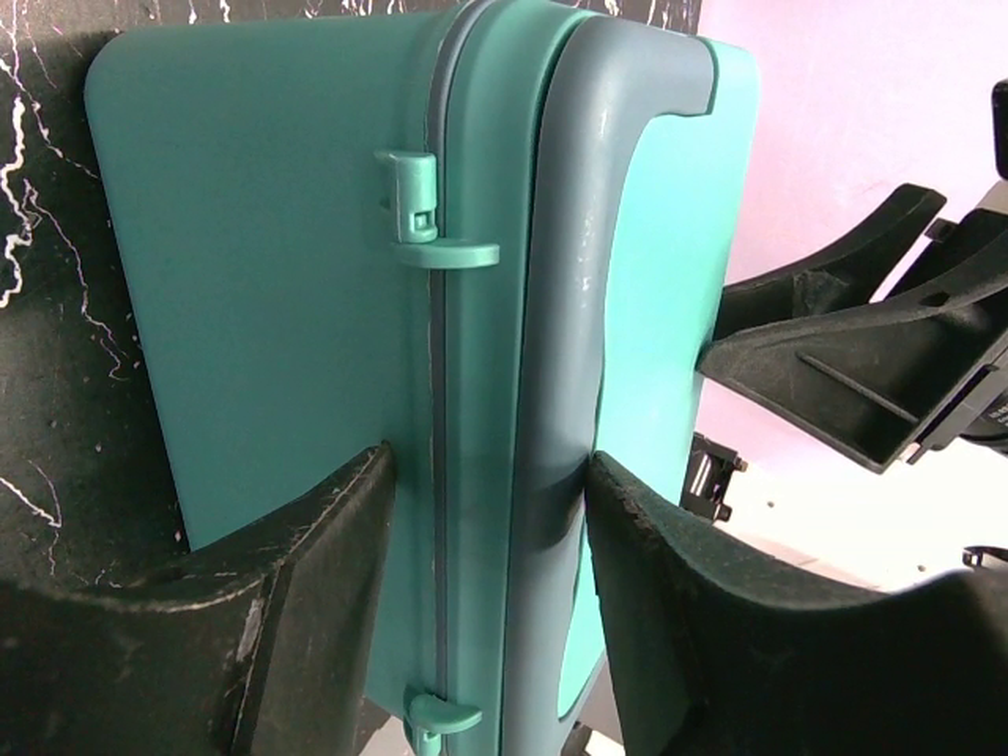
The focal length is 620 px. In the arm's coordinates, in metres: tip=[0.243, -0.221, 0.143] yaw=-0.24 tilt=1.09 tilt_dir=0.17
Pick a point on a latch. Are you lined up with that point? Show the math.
Latch: at (432, 717)
Where the gripper would land if it went straight down: (152, 343)
Offset right in the image ≈ -0.027 m, after correcting for the viewing angle (in raw pixels, the point is right of the landing spot)
Offset up in the image ≈ -0.067 m
Image right, in the arm's axes = (cos(yaw), sin(yaw)) = (cos(-0.24), sin(-0.24)) = (0.971, -0.238)
Image up, in the arm's axes = (-sin(yaw), cos(yaw)) = (0.238, 0.971)
Move = offset right × image right + offset up × image up = -0.027 × (0.971, -0.238) + (-0.067) × (0.238, 0.971) = (-0.042, -0.059) m
Goal = tip + move = (0.243, -0.221) + (-0.042, -0.059) = (0.201, -0.280) m
Distance to move = √((-0.042)² + (-0.059)²) = 0.072 m
Lined up (within 0.02 m)? 0.072 ≥ 0.02, so no
